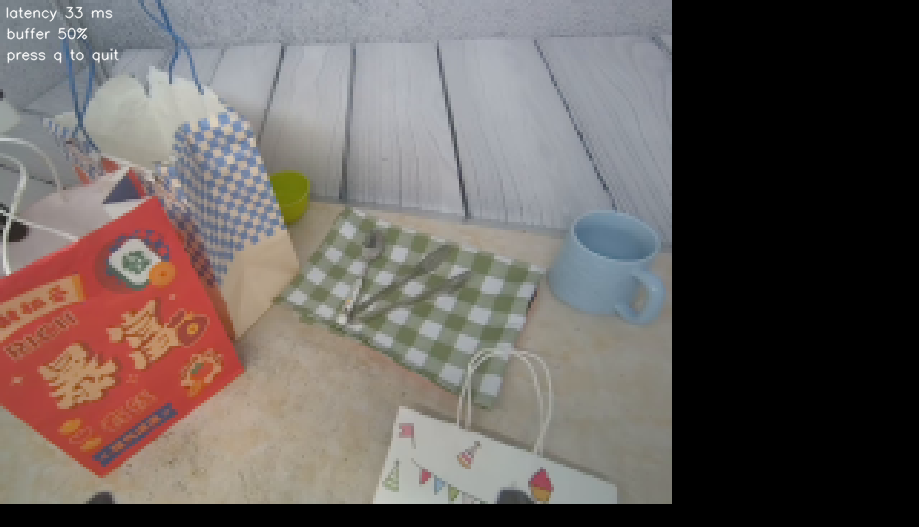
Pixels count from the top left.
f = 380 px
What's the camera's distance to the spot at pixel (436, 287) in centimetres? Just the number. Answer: 53.0
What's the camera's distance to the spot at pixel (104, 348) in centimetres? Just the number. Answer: 34.6
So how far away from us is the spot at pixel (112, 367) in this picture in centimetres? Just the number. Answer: 35.7
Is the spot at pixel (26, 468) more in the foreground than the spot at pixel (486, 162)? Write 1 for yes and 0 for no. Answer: 1
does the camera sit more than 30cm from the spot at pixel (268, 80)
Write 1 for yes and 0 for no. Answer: 1
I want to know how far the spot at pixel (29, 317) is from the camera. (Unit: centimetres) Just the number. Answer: 29.3
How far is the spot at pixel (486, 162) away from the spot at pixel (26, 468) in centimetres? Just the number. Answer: 72.5
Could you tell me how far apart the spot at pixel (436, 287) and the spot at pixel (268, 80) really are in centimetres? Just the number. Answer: 43.1
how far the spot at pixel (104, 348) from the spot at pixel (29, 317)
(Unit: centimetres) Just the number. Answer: 7.0
